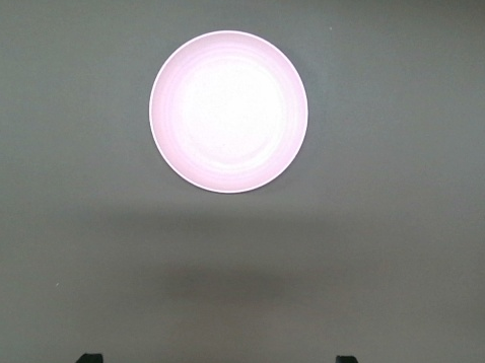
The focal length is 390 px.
The pink plate is approximately 20cm in width.
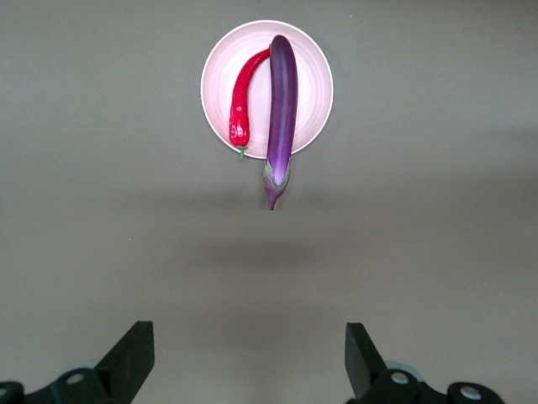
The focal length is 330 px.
The eggplant is approximately 4cm in width.
